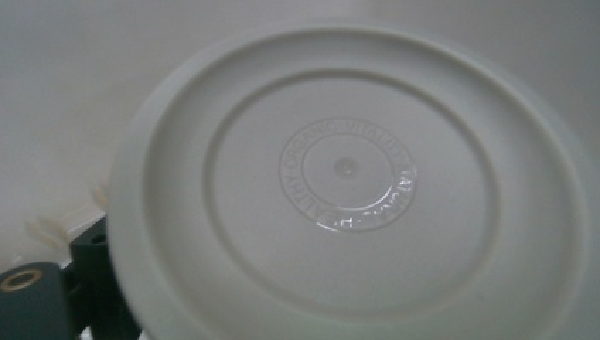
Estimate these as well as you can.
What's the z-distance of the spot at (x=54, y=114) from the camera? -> 10.2 cm
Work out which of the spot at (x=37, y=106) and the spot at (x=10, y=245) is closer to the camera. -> the spot at (x=37, y=106)
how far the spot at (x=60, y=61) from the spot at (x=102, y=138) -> 3.1 cm
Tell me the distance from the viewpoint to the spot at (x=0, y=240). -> 11.7 cm
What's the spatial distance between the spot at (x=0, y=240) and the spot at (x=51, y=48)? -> 7.9 cm
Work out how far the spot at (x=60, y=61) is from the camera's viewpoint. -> 9.4 cm
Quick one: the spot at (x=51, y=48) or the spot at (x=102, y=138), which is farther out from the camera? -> the spot at (x=102, y=138)
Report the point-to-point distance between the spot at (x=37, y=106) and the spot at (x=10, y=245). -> 6.2 cm
